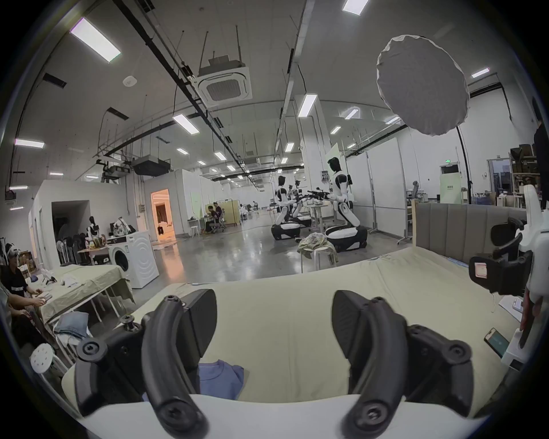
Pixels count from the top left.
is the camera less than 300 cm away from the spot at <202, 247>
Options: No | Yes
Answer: No
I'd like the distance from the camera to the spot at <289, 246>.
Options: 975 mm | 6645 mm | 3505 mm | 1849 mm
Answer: 3505 mm
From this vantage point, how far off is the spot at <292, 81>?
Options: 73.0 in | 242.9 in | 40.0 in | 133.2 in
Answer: 133.2 in
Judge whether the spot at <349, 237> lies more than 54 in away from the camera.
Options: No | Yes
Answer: Yes
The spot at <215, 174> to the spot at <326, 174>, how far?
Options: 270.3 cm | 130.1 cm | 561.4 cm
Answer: 561.4 cm
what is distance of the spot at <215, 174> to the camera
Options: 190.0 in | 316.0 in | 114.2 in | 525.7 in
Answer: 316.0 in
